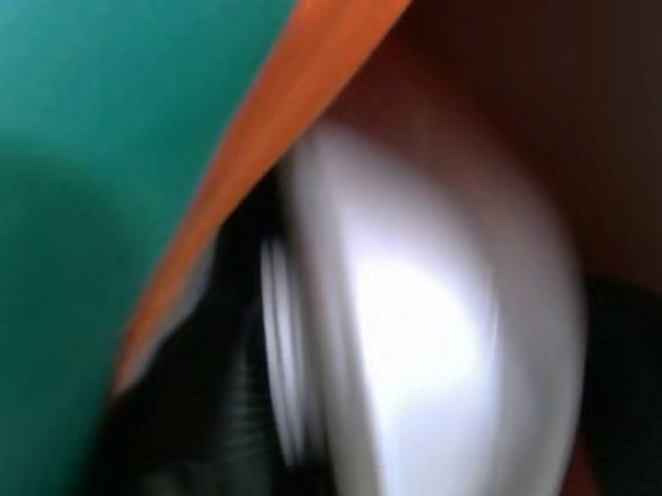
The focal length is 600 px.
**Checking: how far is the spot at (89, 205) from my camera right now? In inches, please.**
2.8 inches.

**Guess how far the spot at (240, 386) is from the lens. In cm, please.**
6.6 centimeters.

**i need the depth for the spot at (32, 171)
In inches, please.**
2.7 inches.

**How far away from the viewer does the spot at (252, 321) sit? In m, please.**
0.070 meters.

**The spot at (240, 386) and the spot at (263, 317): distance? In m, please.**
0.009 meters.

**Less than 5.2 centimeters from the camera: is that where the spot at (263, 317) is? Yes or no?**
No.

